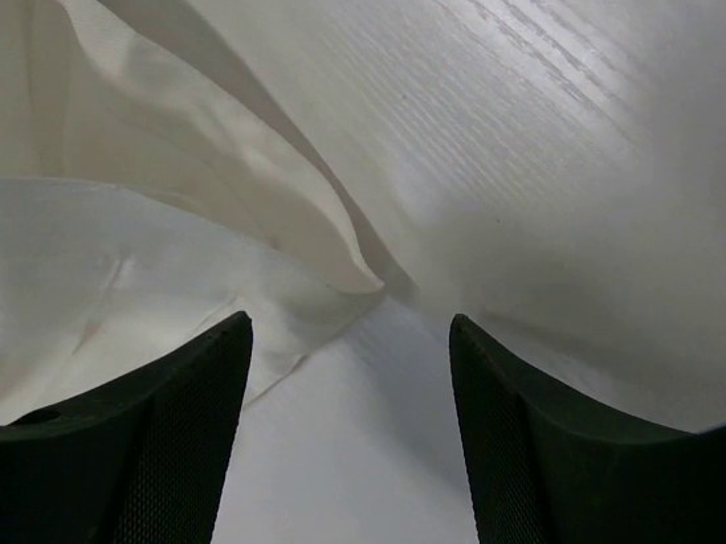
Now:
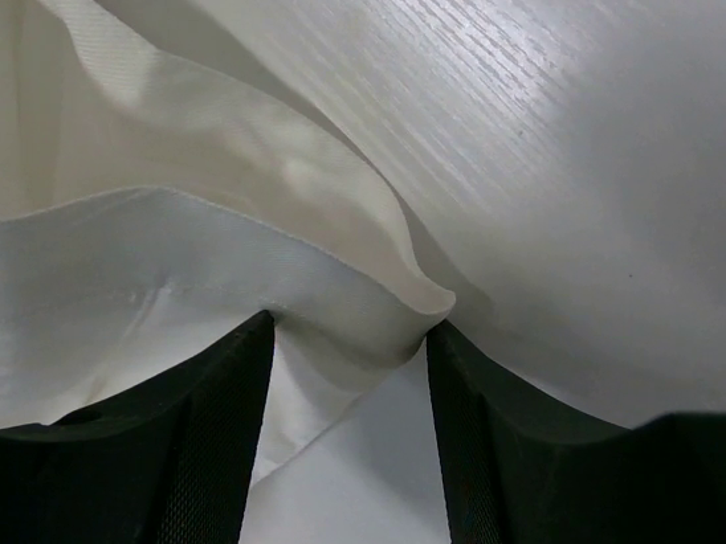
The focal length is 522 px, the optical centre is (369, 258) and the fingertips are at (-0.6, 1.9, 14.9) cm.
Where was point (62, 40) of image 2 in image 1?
[66, 22]
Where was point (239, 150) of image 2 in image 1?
[205, 131]
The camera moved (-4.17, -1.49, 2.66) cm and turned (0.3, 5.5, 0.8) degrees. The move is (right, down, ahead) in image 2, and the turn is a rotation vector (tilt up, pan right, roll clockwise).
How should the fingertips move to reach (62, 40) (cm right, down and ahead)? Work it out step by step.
Same point in image 1: (66, 22)
Lens distortion: small
Corrected for the turn = (66, 22) rotated by (-0.3, -5.5, -0.8) degrees = (-8, 15)
Shift in x = -8 - 62 = -70 px
Pixels from centre = -8 - 369 = -377 px
Depth = (focal length × move right - pixels from centre × move ahead) / shift = (522 × (-4.17) - (-377) × 2.66) / (-70) = (-2176.74 - (-1002.82)) / (-70) = -1173.92 / (-70) = 16.8 cm
Right of the camera ≈ -10.0 cm
Down from the camera ≈ -7.2 cm
Offset = (right, down, depth) - fingertips = (-10.0, -7.2, 16.8) - (-0.6, 1.9, 14.9) = (-9.4, -9.1, 1.9) cm
Between the fingers? no
